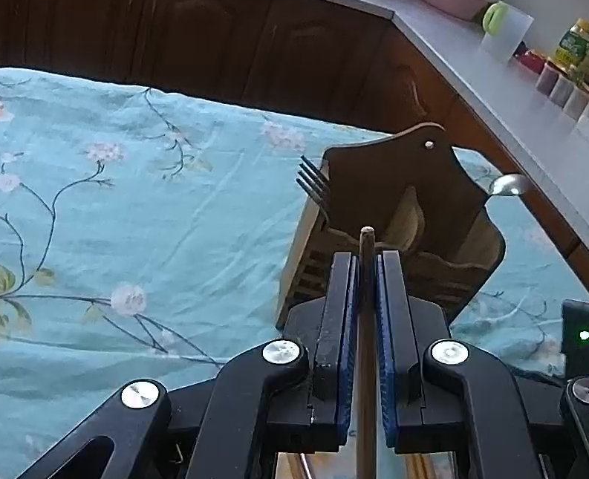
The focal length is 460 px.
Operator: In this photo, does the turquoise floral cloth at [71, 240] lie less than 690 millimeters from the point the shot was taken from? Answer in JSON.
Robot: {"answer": true}
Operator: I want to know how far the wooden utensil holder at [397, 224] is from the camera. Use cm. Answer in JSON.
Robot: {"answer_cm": 34.4}
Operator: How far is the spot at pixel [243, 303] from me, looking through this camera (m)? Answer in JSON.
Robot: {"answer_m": 0.392}
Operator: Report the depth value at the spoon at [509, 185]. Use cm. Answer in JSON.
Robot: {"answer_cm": 34.0}
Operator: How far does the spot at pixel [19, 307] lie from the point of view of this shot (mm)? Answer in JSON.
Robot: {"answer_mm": 310}
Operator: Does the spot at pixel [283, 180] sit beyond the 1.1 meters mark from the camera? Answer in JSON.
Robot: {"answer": false}
